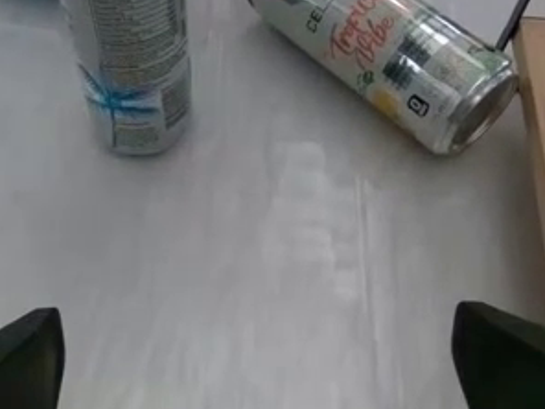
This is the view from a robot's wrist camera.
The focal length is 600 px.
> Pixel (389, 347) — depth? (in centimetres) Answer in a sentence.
Seen from the camera, pixel (389, 347) lies at a depth of 27.1 centimetres.
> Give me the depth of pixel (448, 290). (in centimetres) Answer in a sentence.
From the lens, pixel (448, 290) is about 29.1 centimetres away.
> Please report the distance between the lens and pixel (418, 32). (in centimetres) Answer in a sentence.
The distance from the camera to pixel (418, 32) is 31.1 centimetres.
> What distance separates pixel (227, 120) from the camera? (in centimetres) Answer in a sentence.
In this image, the depth of pixel (227, 120) is roughly 34.4 centimetres.
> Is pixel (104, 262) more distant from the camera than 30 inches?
no
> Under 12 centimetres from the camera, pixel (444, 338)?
no
